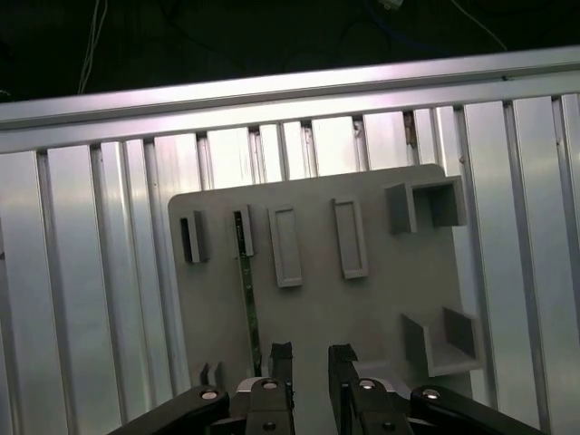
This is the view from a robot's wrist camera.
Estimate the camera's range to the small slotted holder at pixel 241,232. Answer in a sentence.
The small slotted holder at pixel 241,232 appears at a camera distance of 24.2 centimeters.

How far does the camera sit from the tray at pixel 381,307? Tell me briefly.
The depth of the tray at pixel 381,307 is 26.3 centimeters.

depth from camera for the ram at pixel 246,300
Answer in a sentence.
From the viewpoint of this photo, the ram at pixel 246,300 is 25.4 centimeters away.

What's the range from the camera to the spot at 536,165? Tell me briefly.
The spot at 536,165 is at a depth of 27.7 centimeters.

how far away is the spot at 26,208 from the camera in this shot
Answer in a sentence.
The camera's distance to the spot at 26,208 comes out to 26.5 centimeters.

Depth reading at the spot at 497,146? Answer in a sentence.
By my estimate, the spot at 497,146 is 27.6 centimeters from the camera.

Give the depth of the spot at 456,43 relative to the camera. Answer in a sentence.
The estimated depth of the spot at 456,43 from the camera is 111.9 centimeters.

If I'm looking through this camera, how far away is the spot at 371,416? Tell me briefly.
The depth of the spot at 371,416 is 9.3 centimeters.

